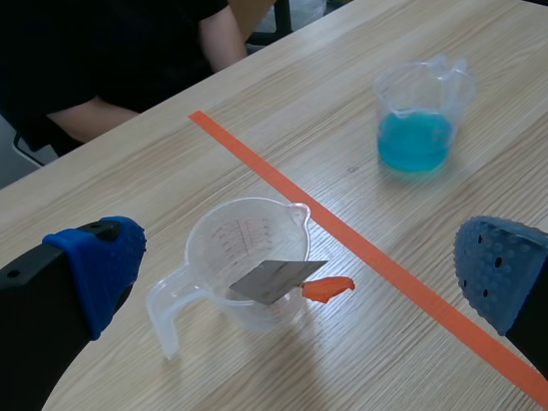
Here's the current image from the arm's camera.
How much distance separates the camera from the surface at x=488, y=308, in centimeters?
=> 10 cm
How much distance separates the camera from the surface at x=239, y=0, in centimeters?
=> 139 cm
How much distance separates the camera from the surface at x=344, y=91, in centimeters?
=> 54 cm
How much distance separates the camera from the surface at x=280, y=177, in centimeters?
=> 45 cm
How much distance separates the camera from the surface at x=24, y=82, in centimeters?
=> 57 cm
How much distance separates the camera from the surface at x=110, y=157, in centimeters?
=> 52 cm
